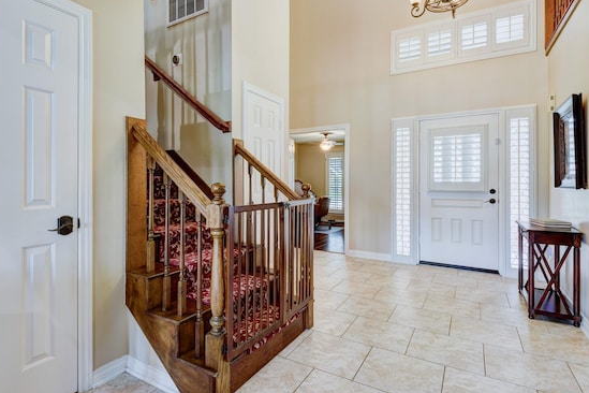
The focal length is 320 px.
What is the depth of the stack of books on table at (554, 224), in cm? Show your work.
Edges: (529, 222), (572, 225)
True size: about 37.4 cm
Size in pixels = sqrt((572 - 529)^2 + (225 - 222)^2) = 43 px
Distance from the camera = focal length * true size / size in pixels = 320 * 37.4 / 43 = 278.3 cm
